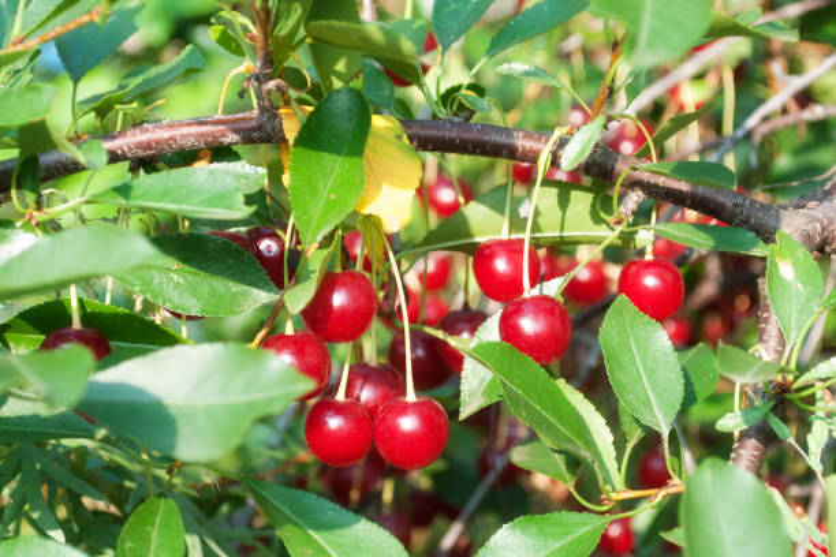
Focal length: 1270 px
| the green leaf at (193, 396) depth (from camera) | 0.248 m |
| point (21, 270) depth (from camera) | 0.243 m |
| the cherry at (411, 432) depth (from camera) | 0.320 m |
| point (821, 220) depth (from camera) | 0.357 m |
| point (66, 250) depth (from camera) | 0.240 m |
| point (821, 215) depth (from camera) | 0.359 m |
